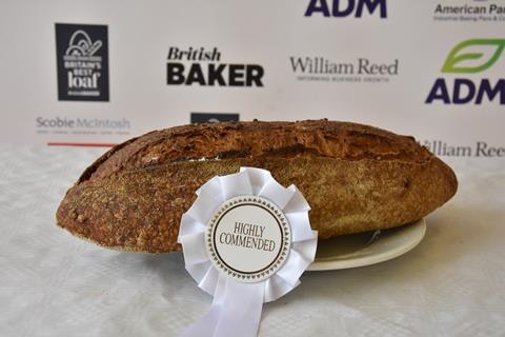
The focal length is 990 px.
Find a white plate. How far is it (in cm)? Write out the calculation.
Pixel: (367, 248)
Edge pixels: (308, 266), (425, 232)
Span in the image = sqrt((425 - 308)**2 + (266 - 232)**2) = 122 px
Physical span ~ 11.3 cm
Distance = focal length * physical span / span in the image = 990 * 11.3 / 122 = 91.7 cm
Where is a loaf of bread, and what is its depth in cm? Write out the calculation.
Pixel: (284, 149)
Edge pixels: (66, 193), (448, 167)
Span in the image = sqrt((448 - 66)**2 + (193 - 167)**2) = 383 px
Physical span ~ 34.6 cm
Distance = focal length * physical span / span in the image = 990 * 34.6 / 383 = 89.4 cm
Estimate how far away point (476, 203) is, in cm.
105.7
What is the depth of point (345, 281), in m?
0.891
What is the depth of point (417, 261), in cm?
92.8
